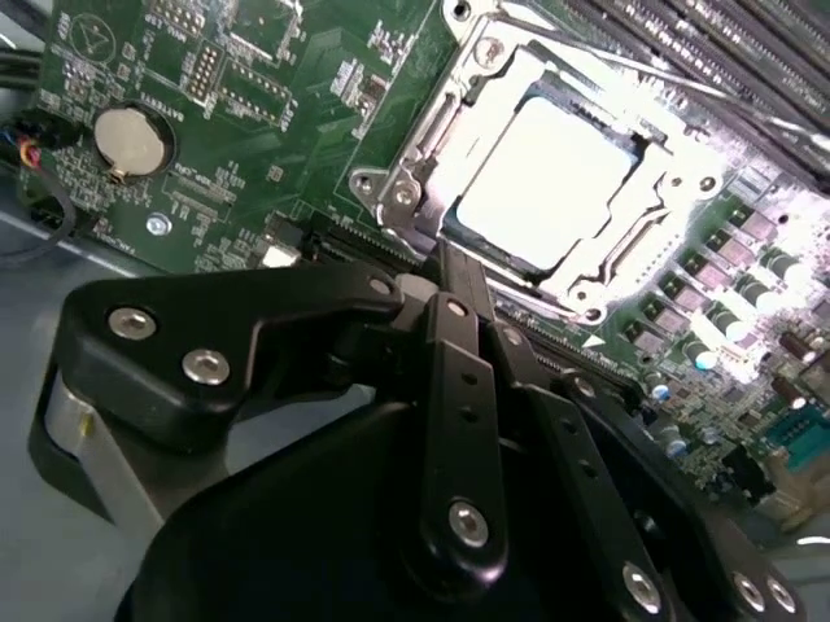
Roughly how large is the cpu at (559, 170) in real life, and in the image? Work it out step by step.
Real size ≈ 4.5 cm
Edge pixels: (506, 251), (589, 125)
Apparent size = √((589 - 506)² + (251 - 125)²) = 151 px
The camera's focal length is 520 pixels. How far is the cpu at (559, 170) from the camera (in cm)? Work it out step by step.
Depth = focal length · real size / apparent size = 520 · 4.5 / 151 = 15.5 cm
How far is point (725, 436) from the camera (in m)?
0.219
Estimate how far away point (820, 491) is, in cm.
20.0
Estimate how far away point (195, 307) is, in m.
0.083
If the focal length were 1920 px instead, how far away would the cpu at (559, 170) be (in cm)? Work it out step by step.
Depth = focal length · real size / apparent size = 1920 · 4.5 / 151 = 57.2 cm
